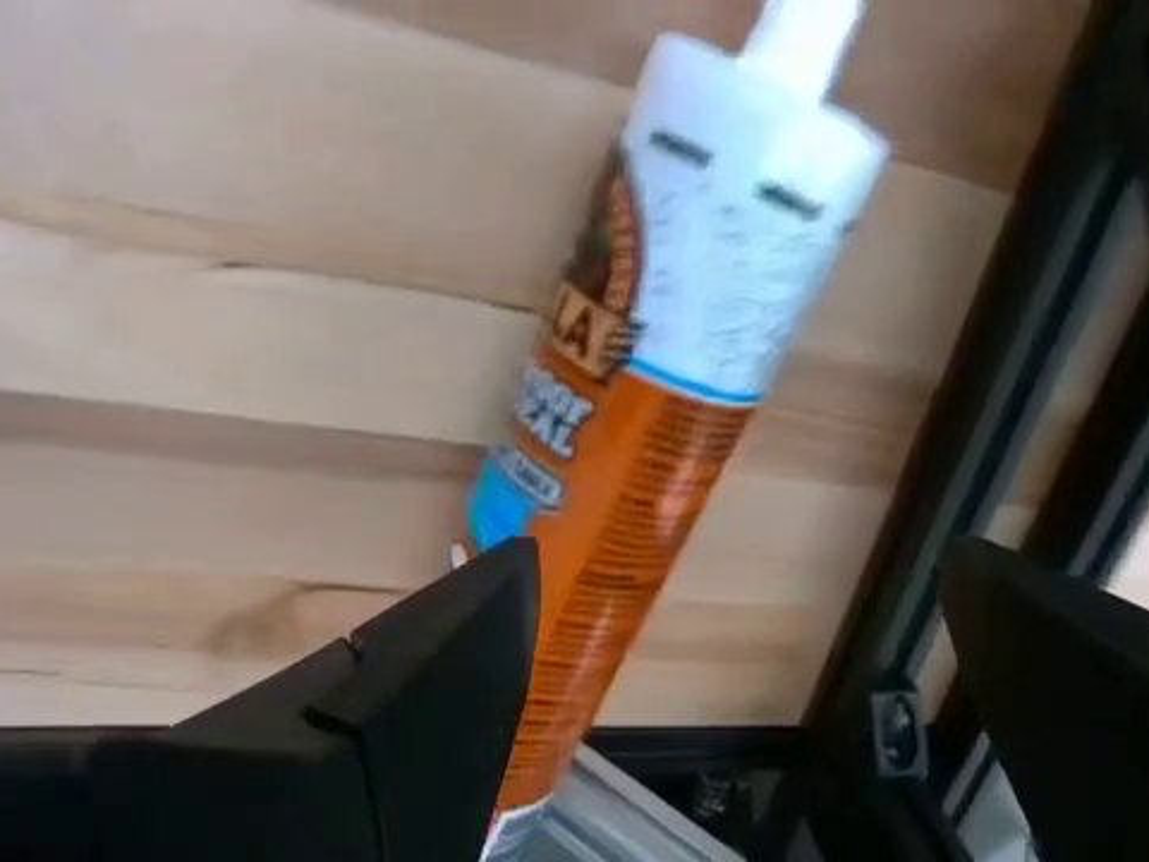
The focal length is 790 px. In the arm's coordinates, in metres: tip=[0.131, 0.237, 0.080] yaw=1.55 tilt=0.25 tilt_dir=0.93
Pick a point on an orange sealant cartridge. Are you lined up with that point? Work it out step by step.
Orange sealant cartridge: at (669, 410)
Going straight down, the gripper lands at: (691, 424)
Gap right in the picture: about -0.004 m
Gap up in the picture: about 0.003 m
Picture right, in the arm's axes = (cos(yaw), sin(yaw)) = (cos(1.55), sin(1.55)) = (0.021, 1.000)
Picture up, in the arm's axes = (-sin(yaw), cos(yaw)) = (-1.000, 0.021)
Move = gap right * picture right + gap up * picture up = -0.004 * (0.021, 1.000) + 0.003 * (-1.000, 0.021) = (-0.003, -0.004) m
Target = tip + move = (0.131, 0.237) + (-0.003, -0.004) = (0.128, 0.233) m
Distance to move = sqrt((-0.003)^2 + (-0.004)^2) = 0.005 m
Lined up (within 0.02 m)? 0.005 < 0.02, so yes
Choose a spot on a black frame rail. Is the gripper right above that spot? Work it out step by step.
Black frame rail: at (1145, 413)
Going straight down, the gripper lands at: (691, 424)
Gap right in the picture: about 0.137 m
Gap up in the picture: about -0.029 m
Picture right, in the arm's axes = (cos(yaw), sin(yaw)) = (cos(1.55), sin(1.55)) = (0.021, 1.000)
Picture up, in the arm's axes = (-sin(yaw), cos(yaw)) = (-1.000, 0.021)
Move = gap right * picture right + gap up * picture up = 0.137 * (0.021, 1.000) + (-0.029) * (-1.000, 0.021) = (0.032, 0.136) m
Target = tip + move = (0.131, 0.237) + (0.032, 0.136) = (0.163, 0.373) m
Distance to move = sqrt(0.032^2 + 0.136^2) = 0.140 m
Lined up (within 0.02 m)? 0.140 >= 0.02, so no
